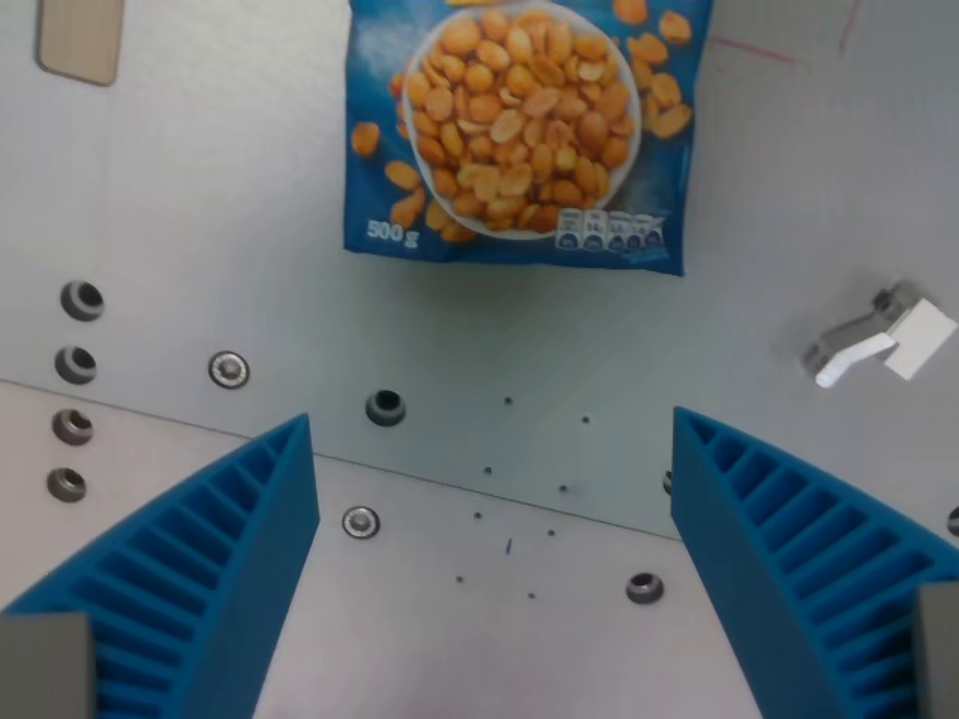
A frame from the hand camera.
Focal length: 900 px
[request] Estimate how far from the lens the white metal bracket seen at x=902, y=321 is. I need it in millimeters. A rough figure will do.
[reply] 367 mm.
